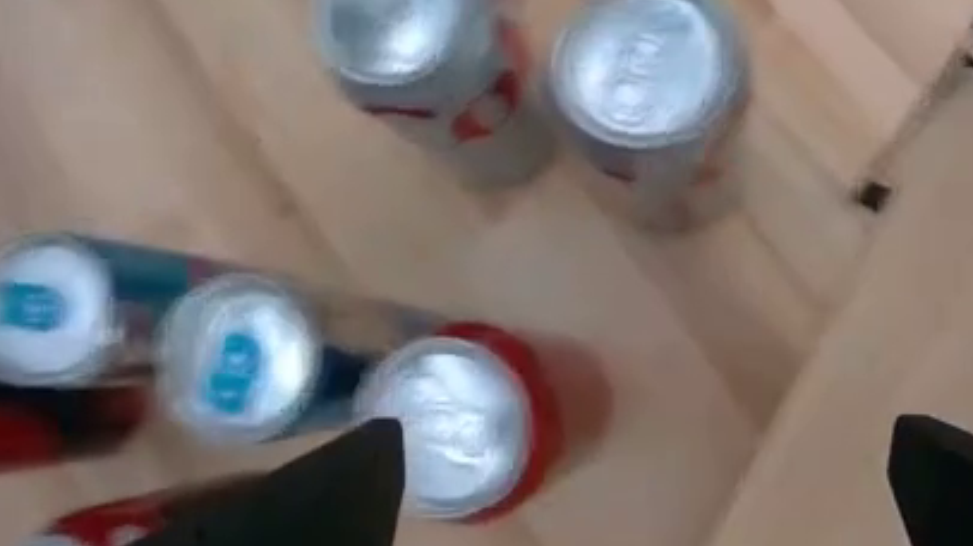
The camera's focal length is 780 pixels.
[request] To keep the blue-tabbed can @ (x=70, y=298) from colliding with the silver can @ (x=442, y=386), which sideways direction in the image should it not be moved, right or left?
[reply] Right.
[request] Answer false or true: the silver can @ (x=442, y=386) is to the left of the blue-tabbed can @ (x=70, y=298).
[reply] False.
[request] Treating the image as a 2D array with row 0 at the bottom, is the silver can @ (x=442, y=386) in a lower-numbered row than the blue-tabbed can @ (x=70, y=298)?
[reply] Yes.
